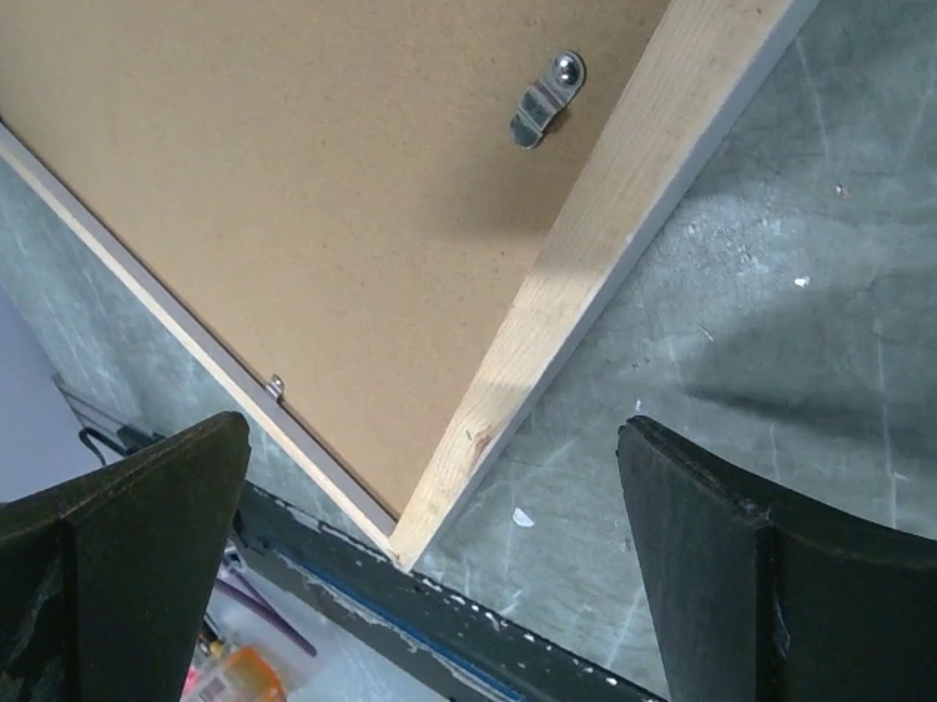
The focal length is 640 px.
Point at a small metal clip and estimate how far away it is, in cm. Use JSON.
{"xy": [549, 95], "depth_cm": 13.5}
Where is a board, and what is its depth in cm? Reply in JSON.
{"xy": [379, 257], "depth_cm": 20.3}
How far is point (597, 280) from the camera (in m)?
0.141
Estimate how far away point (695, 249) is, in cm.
13.4
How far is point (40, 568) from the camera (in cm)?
7.5
